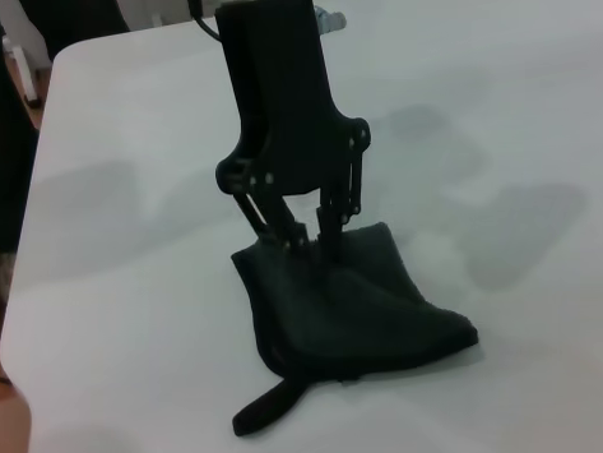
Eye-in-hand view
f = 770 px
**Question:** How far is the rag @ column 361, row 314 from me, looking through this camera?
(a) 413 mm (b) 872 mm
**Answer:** a

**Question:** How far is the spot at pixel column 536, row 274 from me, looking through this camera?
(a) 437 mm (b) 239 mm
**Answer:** a

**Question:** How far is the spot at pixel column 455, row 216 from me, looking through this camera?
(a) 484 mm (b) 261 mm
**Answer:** a

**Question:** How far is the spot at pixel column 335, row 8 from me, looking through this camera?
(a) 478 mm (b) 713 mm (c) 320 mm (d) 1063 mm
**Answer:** b

